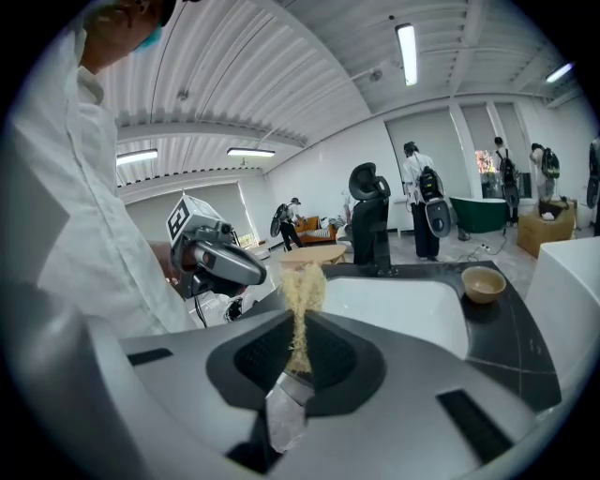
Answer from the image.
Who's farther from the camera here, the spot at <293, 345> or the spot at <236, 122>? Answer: The spot at <236, 122> lies farther out.
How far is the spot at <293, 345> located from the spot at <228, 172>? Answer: About 4.64 m, straight-line.
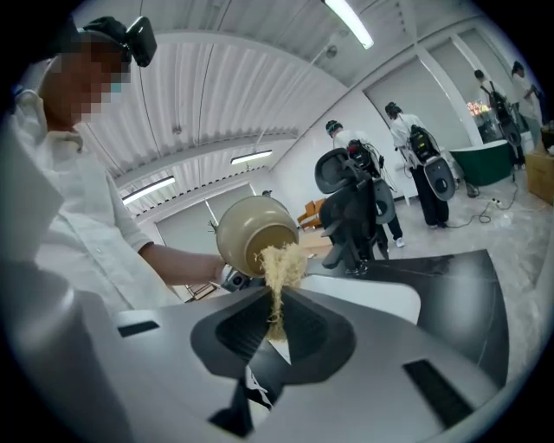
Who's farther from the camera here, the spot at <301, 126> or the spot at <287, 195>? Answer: The spot at <287, 195> lies farther out.
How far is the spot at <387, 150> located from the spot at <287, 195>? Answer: About 3.34 m, straight-line.
